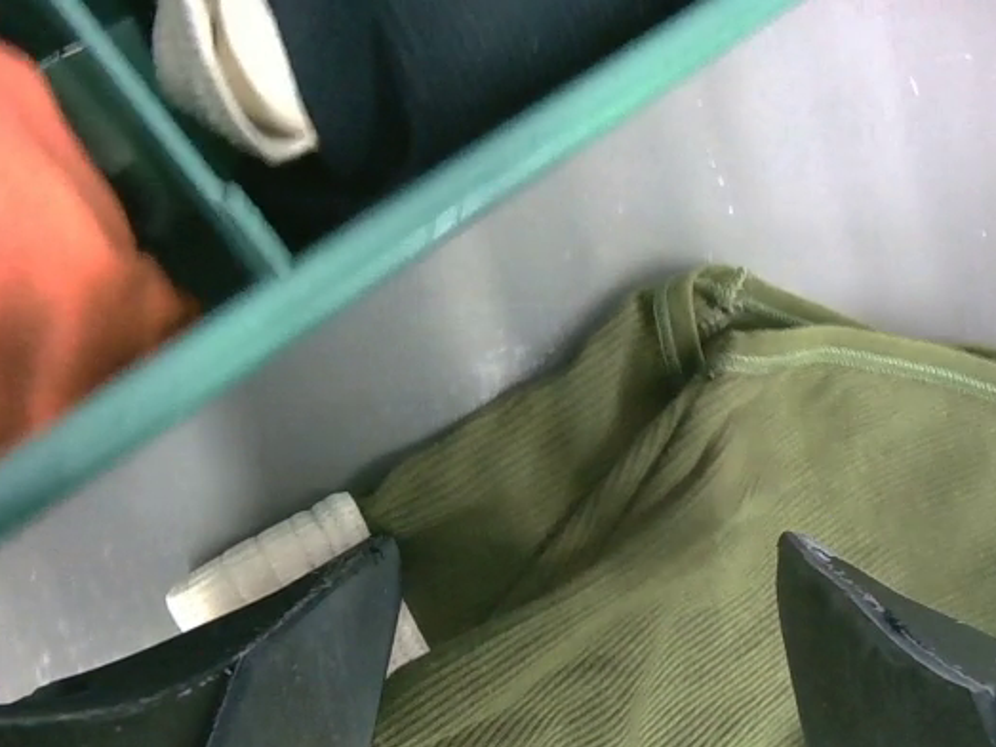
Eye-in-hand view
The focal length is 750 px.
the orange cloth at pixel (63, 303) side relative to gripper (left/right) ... left
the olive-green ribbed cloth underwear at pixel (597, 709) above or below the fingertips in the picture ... below
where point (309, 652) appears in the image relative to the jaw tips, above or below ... below
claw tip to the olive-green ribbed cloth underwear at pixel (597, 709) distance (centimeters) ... 3.6
